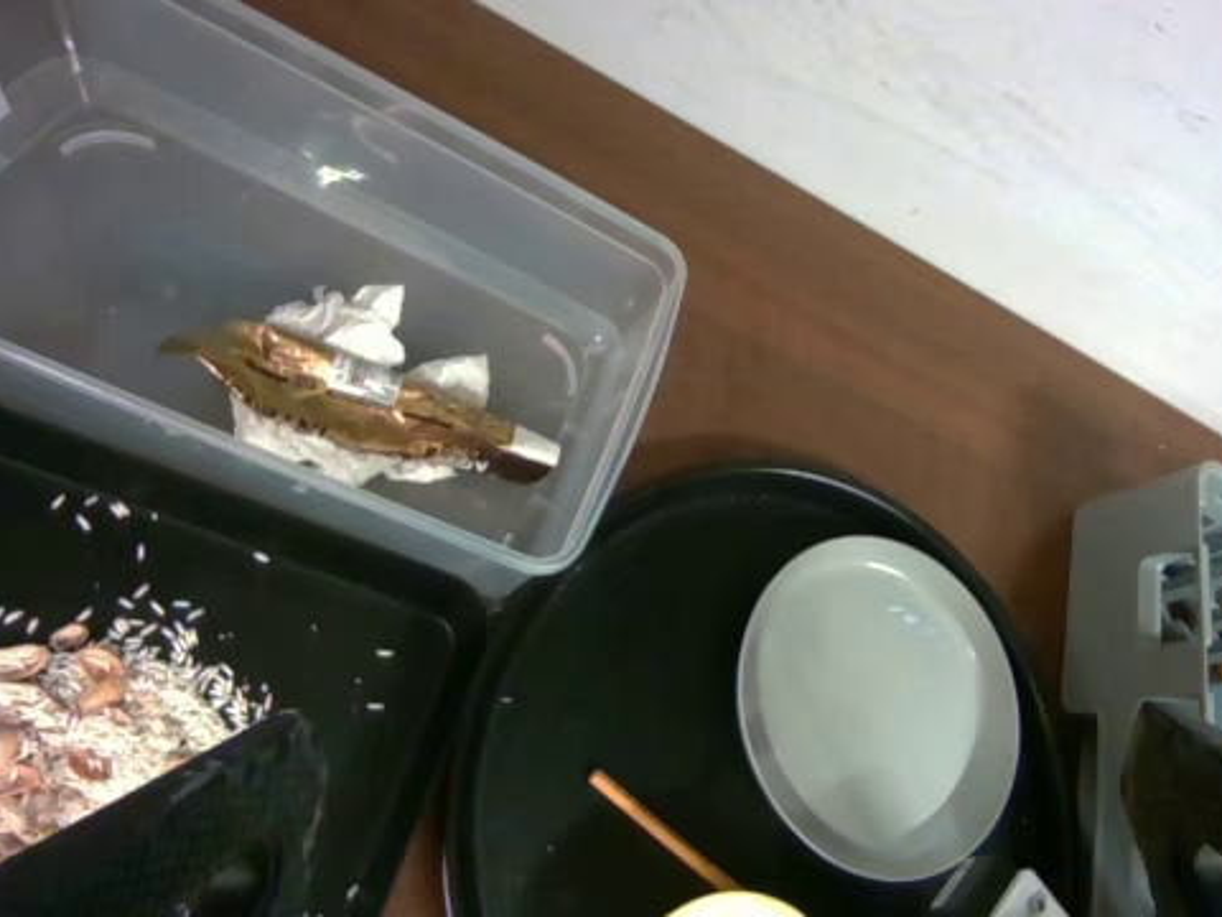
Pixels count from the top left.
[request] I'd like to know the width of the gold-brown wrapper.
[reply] 1.5 inches.
